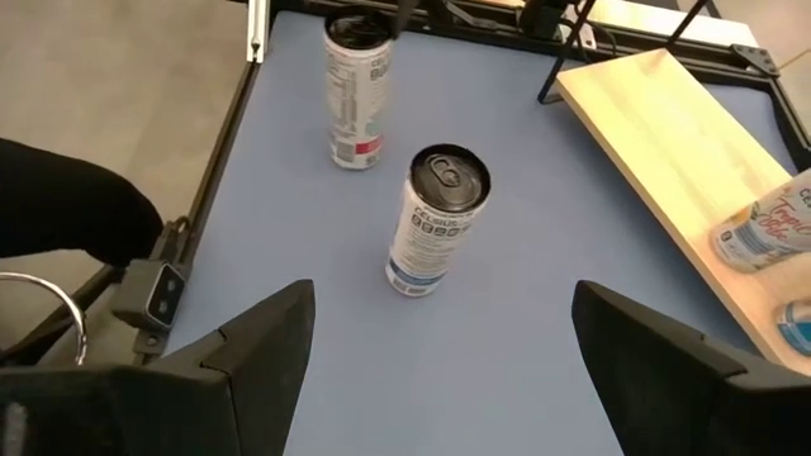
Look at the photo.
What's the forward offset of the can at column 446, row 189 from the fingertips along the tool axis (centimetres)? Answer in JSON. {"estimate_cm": 15.9}
